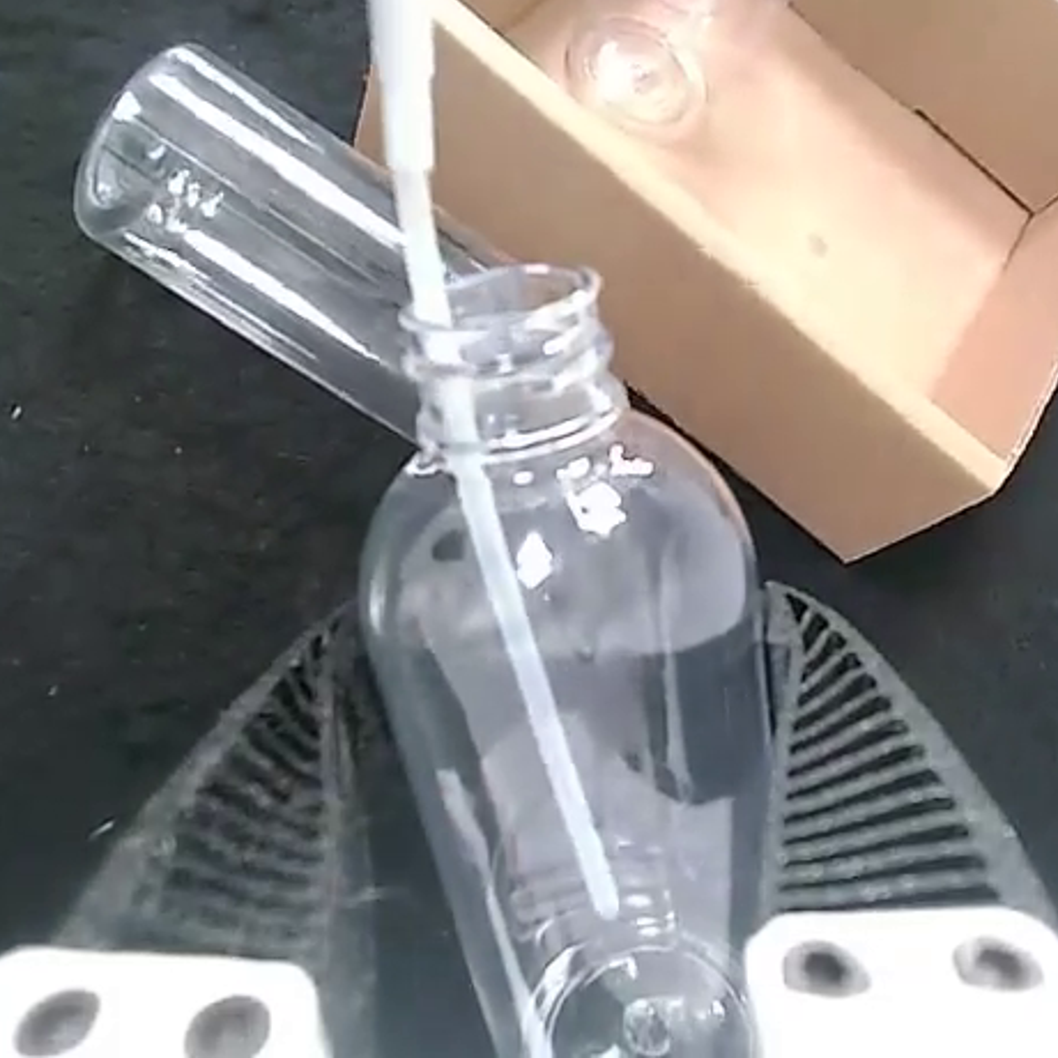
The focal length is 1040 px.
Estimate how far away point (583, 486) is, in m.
0.118
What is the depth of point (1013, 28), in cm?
29.0
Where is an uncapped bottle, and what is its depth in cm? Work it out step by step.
Pixel: (258, 208)
Opposite edges: (226, 324), (343, 143)
Span in the image = √((343 - 226)² + (324 - 143)²) = 216 px
Physical span ≈ 4.3 cm
Depth = focal length · physical span / span in the image = 1040 · 4.3 / 216 = 20.7 cm
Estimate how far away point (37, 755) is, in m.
0.178
